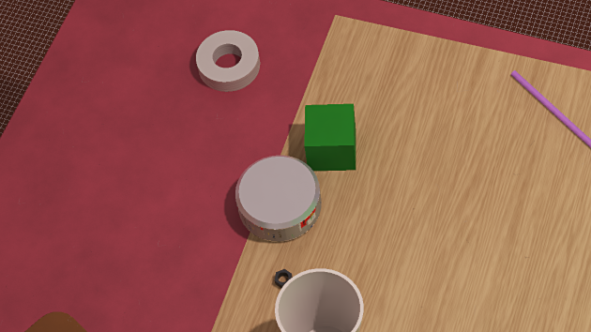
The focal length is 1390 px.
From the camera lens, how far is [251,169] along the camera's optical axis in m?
1.398

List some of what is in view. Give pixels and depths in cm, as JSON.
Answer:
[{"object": "cube", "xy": [330, 137], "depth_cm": 139.3}, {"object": "can", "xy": [279, 198], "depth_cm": 137.8}]

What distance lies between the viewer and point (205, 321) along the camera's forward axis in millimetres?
1356

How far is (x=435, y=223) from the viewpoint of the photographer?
139.0 cm

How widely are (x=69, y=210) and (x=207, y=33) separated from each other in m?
0.257

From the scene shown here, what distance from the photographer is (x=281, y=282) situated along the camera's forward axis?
1.360 meters

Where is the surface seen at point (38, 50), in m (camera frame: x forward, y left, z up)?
(2.387, 0.443, 0.200)

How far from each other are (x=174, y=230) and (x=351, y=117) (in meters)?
0.214

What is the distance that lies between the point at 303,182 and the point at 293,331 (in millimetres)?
163

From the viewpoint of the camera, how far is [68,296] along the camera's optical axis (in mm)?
1381

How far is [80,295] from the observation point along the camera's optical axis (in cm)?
138.1

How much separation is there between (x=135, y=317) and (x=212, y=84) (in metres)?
0.276

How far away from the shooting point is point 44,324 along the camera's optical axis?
121.7 cm

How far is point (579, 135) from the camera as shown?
1.422 m

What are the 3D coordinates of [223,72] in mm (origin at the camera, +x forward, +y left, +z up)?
(1481, 77, 100)
